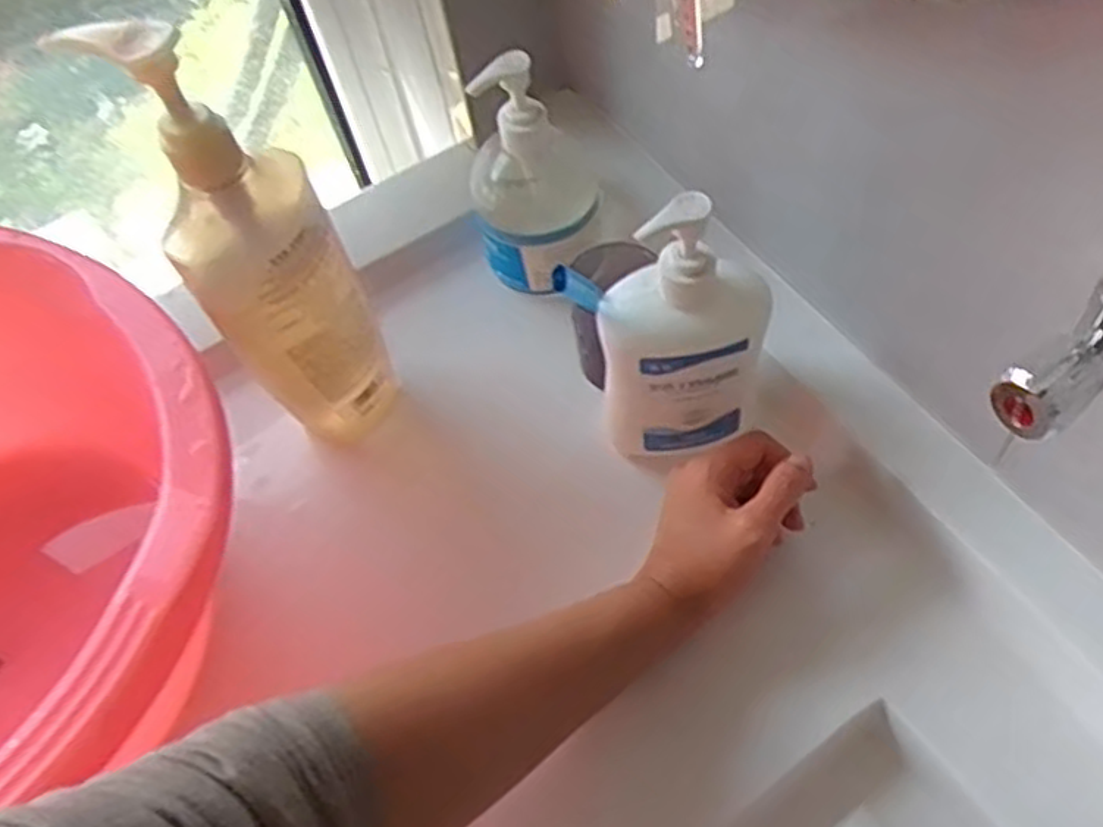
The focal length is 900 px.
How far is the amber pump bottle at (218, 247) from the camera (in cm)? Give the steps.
Edge pixels: (119, 19), (362, 432)
Actual size ≈ 25.6 cm
Apparent size = √((362 − 119)² + (432 − 19)²) = 479 px
Distance = focal length × actual size ÷ apparent size = 900 × 25.6 ÷ 479 = 48.1 cm
